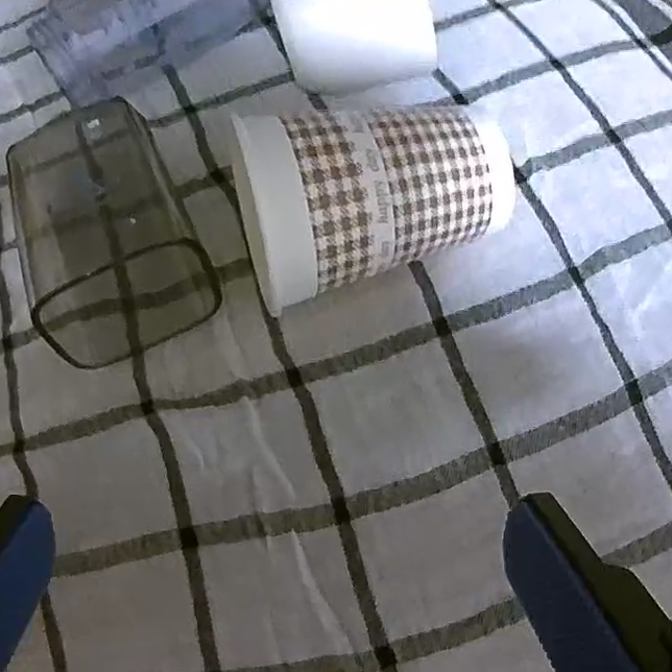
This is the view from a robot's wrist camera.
Prompt: Which way should the wrist shift in the image, right or left, to go from hovering above the white cup at 351,17 to hovering above the smoky square cup at 108,235?
Response: left

Prompt: Tapping the checked paper cup at 373,198 on its right side as the camera sees it: will that move the checked paper cup at 373,198 away from the smoky square cup at 108,235?
Response: no

Prompt: Which of the smoky square cup at 108,235 or the white cup at 351,17 would a wiper moving upward from the image's bottom border reach sooner?
Response: the smoky square cup

